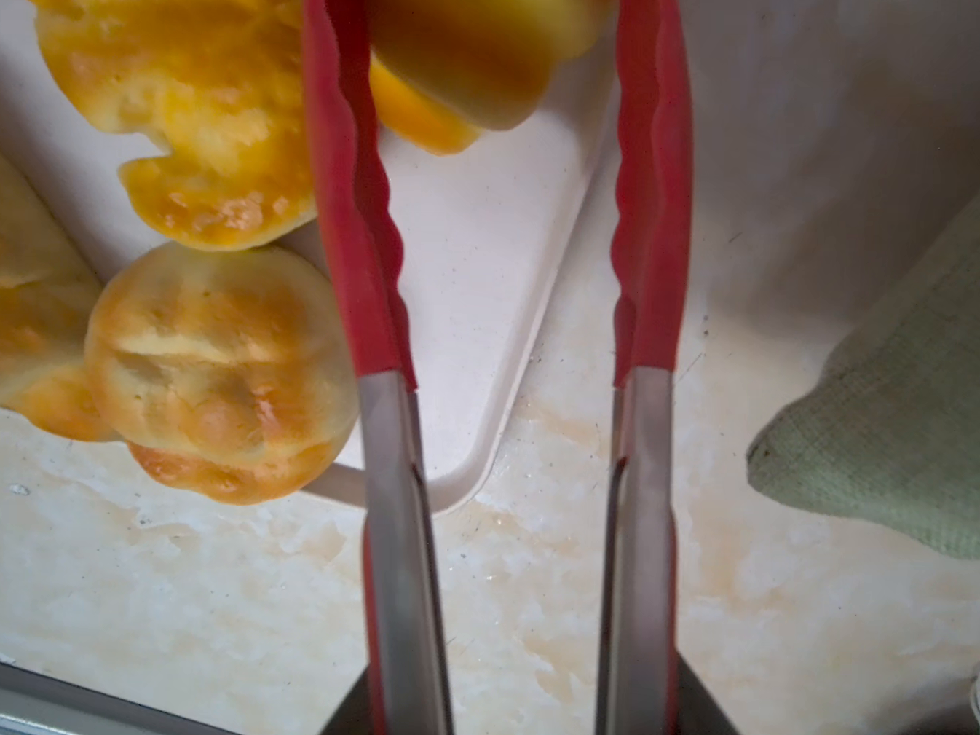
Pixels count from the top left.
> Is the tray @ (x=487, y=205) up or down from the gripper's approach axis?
up
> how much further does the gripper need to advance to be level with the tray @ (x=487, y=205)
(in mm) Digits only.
109
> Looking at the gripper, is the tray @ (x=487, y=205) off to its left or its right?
left
